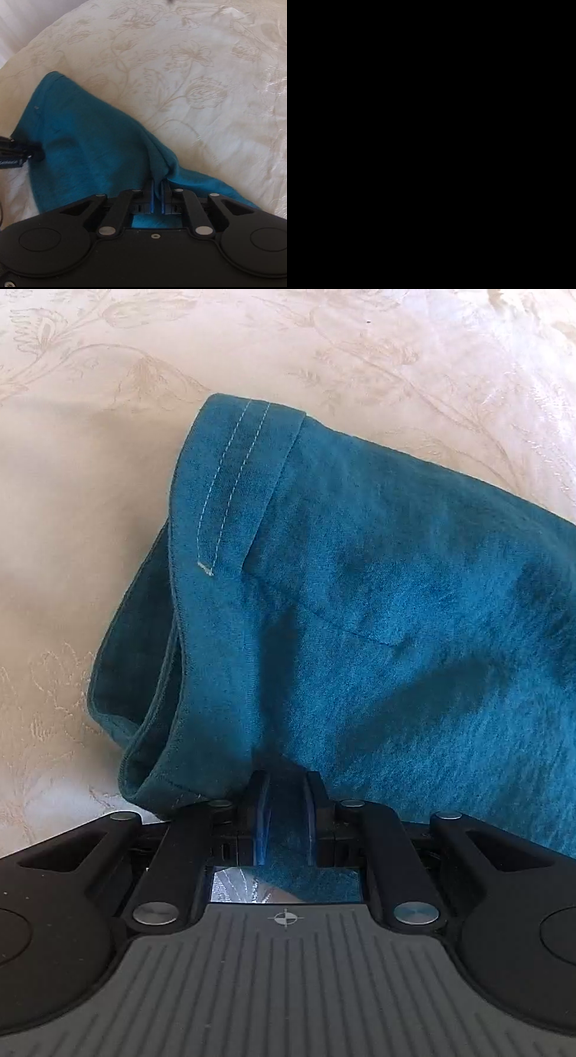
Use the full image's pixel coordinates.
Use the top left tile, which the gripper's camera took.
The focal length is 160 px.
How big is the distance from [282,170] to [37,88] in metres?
0.385

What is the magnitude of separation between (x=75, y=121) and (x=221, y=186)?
0.179 metres

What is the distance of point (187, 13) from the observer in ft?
0.914

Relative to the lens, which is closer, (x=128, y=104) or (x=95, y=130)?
(x=95, y=130)

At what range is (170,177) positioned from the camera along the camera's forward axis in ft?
0.456

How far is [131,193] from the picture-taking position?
0.311 ft

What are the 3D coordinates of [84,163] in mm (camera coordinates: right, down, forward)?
(-70, 24, 187)

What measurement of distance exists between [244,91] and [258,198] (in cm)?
14.6

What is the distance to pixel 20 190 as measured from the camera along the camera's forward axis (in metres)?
0.224

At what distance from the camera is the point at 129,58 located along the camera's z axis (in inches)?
10.36

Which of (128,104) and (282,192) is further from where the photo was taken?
(128,104)

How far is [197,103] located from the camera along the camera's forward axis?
8.10 inches

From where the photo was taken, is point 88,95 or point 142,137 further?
point 88,95

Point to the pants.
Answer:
(93, 154)

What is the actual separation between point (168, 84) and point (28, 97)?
29.7 centimetres

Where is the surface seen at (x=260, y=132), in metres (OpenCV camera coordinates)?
(0.149, -0.015, 0.172)

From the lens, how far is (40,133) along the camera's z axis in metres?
0.216

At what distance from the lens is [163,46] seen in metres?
0.254
